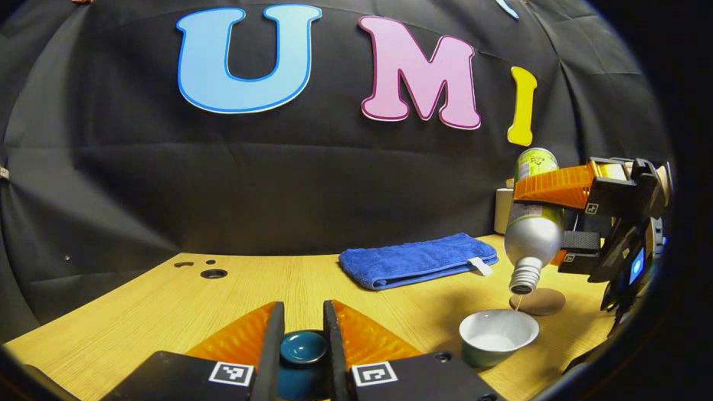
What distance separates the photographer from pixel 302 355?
0.312 feet

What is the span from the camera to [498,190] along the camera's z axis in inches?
27.66

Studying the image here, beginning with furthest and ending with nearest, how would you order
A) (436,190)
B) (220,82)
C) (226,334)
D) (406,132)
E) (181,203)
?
(436,190), (406,132), (181,203), (220,82), (226,334)

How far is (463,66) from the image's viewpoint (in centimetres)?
53.5

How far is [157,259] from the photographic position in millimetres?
430

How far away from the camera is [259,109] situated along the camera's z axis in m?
0.420

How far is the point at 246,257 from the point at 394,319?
1.249 ft

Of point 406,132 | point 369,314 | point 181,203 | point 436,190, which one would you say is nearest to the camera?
point 369,314

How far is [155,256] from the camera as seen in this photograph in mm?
425

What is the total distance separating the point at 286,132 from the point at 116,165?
40.3 cm

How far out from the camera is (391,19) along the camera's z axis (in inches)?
17.73

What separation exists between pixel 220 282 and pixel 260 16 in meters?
0.630

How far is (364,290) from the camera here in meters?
0.379

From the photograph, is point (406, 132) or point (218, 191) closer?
point (218, 191)

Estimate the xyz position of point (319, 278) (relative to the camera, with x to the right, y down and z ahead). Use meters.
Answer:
(-0.062, 0.163, 0.424)

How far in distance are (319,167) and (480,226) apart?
548 mm

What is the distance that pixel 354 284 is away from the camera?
40.5cm

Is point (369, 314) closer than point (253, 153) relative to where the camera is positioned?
Yes

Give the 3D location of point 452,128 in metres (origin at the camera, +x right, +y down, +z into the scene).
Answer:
(0.258, -0.204, 0.578)

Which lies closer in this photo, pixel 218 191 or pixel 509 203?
pixel 218 191

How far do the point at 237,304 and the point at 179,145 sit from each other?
1.221 ft

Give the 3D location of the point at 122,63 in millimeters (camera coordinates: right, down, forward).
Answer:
(-501, -362, 270)

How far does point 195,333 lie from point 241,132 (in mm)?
411
